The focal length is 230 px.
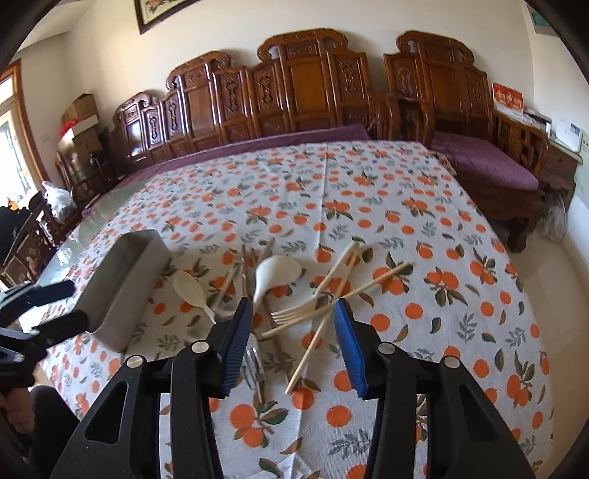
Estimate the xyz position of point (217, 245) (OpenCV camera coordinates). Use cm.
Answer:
(-12.3, -0.5, 35.5)

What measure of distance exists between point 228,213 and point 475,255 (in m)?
0.43

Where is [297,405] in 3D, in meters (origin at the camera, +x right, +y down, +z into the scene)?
(0.003, 0.141, 0.169)

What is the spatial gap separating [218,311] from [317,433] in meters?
0.18

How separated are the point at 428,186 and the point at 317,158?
0.28 m

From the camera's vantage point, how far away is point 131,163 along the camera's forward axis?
1.49 m

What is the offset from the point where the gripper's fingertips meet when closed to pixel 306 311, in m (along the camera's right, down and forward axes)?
(0.013, 0.031, 0.111)

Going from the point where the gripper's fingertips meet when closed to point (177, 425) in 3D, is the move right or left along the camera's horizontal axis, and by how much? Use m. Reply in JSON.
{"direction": "left", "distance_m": 0.030}

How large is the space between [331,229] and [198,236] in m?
0.23

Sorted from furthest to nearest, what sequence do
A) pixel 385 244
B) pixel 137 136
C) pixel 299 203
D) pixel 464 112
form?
pixel 137 136, pixel 464 112, pixel 299 203, pixel 385 244

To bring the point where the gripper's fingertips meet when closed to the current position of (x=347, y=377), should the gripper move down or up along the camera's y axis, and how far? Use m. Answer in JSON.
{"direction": "down", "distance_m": 0.082}

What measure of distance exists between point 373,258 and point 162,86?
1.84m

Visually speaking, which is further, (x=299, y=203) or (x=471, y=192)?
(x=471, y=192)

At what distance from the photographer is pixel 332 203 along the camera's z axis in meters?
0.38

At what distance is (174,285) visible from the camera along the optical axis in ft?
0.92

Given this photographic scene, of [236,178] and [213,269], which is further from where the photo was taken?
[236,178]

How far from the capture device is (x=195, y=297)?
0.28 m

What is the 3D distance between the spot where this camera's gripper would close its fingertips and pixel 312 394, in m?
0.11

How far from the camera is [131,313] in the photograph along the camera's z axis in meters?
0.25

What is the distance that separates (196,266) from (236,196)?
0.20m

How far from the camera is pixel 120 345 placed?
0.22m

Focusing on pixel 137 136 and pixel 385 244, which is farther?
pixel 137 136

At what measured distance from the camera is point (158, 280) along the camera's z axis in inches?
12.51

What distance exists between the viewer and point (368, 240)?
0.31m

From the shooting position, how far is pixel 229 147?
118.9 centimetres

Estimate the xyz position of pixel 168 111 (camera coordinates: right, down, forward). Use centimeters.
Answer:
(-90.0, -98.3, 122.7)

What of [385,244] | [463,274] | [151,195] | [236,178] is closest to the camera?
[463,274]
